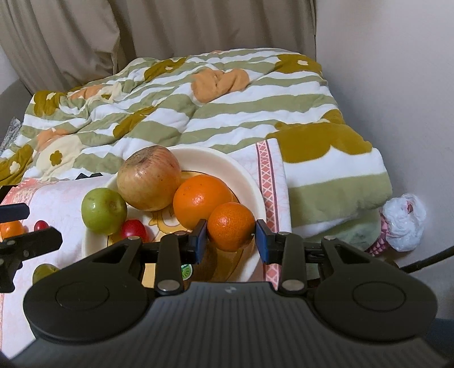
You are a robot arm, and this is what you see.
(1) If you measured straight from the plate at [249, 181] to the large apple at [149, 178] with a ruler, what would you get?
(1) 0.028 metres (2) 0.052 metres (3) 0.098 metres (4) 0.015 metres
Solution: (3) 0.098 metres
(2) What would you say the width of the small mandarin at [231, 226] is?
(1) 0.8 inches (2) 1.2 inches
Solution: (2) 1.2 inches
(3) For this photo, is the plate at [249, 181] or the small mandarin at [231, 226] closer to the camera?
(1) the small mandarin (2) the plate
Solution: (1) the small mandarin
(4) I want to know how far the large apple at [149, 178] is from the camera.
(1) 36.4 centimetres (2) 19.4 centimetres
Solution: (2) 19.4 centimetres
